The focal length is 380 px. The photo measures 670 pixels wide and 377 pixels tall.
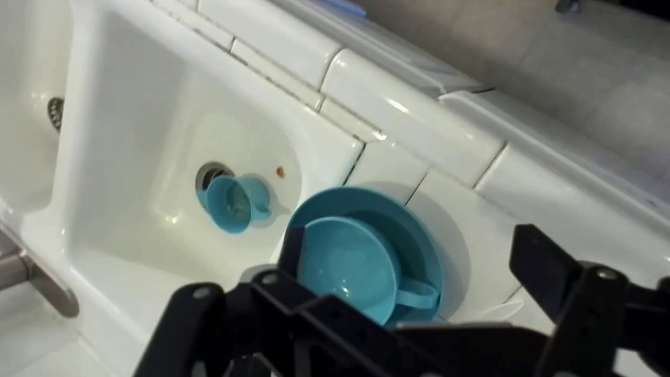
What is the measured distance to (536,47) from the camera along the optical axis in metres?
1.014

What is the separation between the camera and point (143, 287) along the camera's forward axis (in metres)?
0.642

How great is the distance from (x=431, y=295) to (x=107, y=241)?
24.34 inches

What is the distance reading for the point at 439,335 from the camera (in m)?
0.093

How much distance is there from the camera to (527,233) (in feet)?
0.485

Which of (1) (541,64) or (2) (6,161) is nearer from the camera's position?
(2) (6,161)

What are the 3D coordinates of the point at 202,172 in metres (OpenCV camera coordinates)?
(-0.249, -0.033, 0.708)

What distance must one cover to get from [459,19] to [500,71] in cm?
18.7

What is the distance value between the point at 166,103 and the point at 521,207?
59.4 cm

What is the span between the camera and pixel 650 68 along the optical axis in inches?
36.38

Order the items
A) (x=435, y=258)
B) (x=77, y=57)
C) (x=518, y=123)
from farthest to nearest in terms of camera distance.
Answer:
(x=77, y=57) → (x=518, y=123) → (x=435, y=258)

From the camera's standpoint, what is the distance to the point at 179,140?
708 mm

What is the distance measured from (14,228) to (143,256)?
22.7cm

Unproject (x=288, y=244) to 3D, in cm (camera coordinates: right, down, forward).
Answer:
(-1.8, 2.0, 13.8)

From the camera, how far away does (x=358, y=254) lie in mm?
325

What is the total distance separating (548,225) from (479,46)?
92.8 cm

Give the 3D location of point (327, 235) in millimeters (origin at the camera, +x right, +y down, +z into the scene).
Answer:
(-8, 38, 325)

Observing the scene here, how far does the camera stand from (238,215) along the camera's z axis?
25.63 inches

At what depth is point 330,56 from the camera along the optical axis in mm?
329

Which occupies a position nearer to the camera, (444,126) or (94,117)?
(444,126)

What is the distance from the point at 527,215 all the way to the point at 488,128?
0.074 metres

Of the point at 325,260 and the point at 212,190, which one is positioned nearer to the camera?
the point at 325,260

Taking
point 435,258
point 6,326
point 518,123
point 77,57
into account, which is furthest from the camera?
point 6,326
